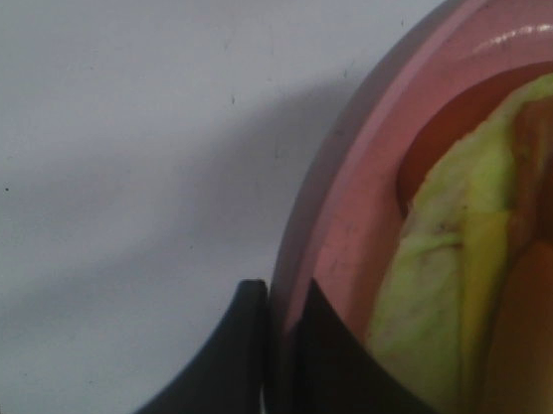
Check which of the sandwich at pixel (452, 296) and the point at (307, 41) is farther from the camera.
a) the point at (307, 41)
b) the sandwich at pixel (452, 296)
Answer: a
Check which of the point at (328, 285) and the point at (68, 227) is farther from the camera.
a) the point at (68, 227)
b) the point at (328, 285)
Answer: a
Check which of the point at (476, 234) and the point at (3, 228) is farther from the camera.
a) the point at (3, 228)
b) the point at (476, 234)
Answer: a
Check whether the distance from the camera to the point at (460, 106) is below 17 cm.
a) No
b) Yes
Answer: b
How far is the point at (381, 250) from me, looking through this camera?
a) 42 cm
b) 28 cm
c) 19 cm
d) 13 cm
Answer: d
